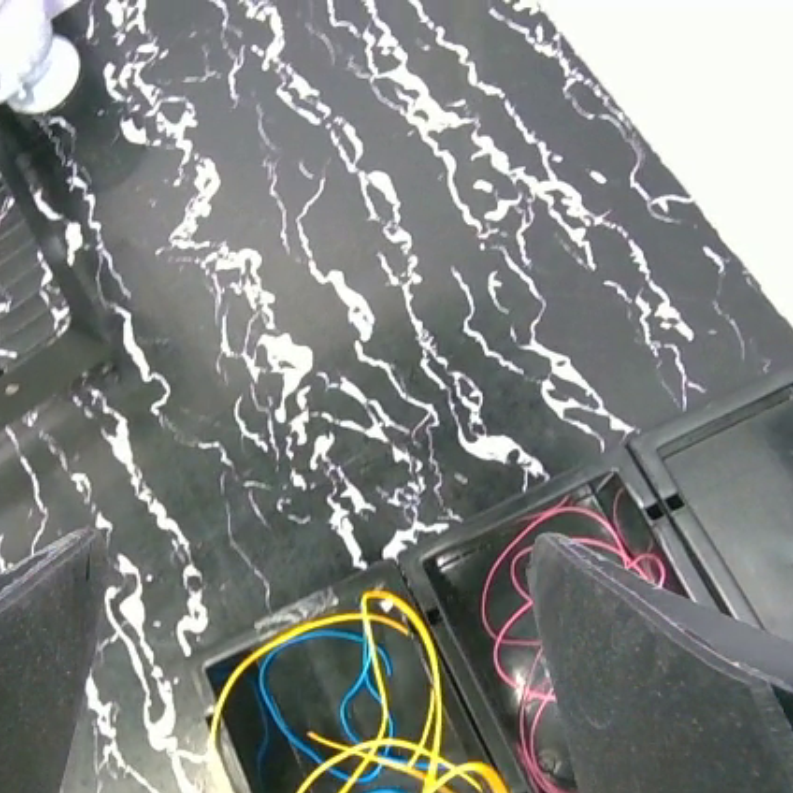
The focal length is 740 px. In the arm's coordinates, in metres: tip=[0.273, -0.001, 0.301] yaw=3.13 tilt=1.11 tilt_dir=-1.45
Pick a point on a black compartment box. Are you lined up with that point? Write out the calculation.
Black compartment box: pixel (786, 481)
Spot straight below the gripper: (431, 593)
Offset right in the picture: about 0.184 m
Offset up in the picture: about 0.060 m
Picture right, in the arm's axes = (cos(yaw), sin(yaw)) = (cos(3.13), sin(3.13)) = (-1.000, 0.012)
Picture up, in the arm's axes = (-sin(yaw), cos(yaw)) = (-0.012, -1.000)
Move = offset right * picture right + offset up * picture up = 0.184 * (-1.000, 0.012) + 0.060 * (-0.012, -1.000) = (-0.185, -0.058) m
Goal = tip + move = (0.273, -0.001) + (-0.185, -0.058) = (0.088, -0.059) m
Length of the move = sqrt((-0.185)^2 + (-0.058)^2) = 0.194 m
Lined up (within 0.02 m)? 0.194 >= 0.02, so no
